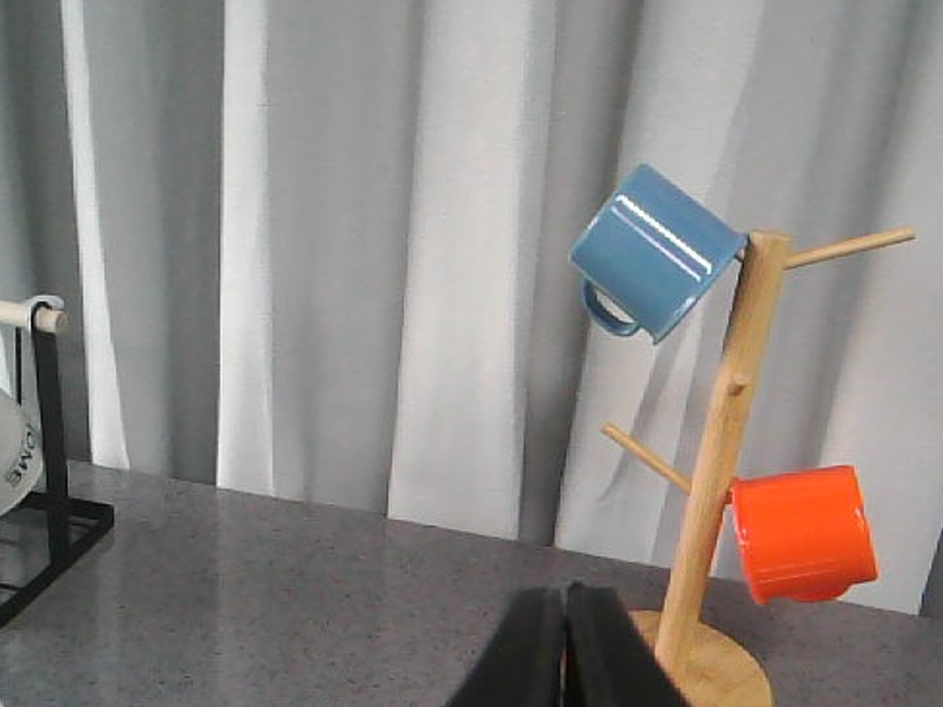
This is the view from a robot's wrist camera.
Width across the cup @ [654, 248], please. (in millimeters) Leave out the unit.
67
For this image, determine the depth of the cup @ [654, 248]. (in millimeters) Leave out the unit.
471
